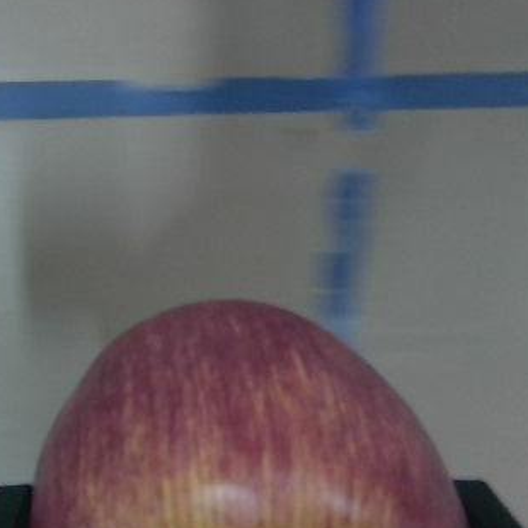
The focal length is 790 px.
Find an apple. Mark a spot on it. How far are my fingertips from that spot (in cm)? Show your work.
Where the fingertips would meet: at (236, 509), depth ≈ 16.0 cm
Apple: at (235, 479), depth ≈ 13.2 cm
Forward = object depth − fingertip depth = 13.2 − 16.0 = -2.8 cm
Right of the fingertips ≈ -0.2 cm
Down from the fingertips ≈ -1.5 cm
Distance = √(forward² + right² + down²) = √((-2.8)² + (-0.2)² + (-1.5)²) = 3.2 cm
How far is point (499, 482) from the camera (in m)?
0.28
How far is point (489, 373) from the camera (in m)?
0.27
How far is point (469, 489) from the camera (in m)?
0.14
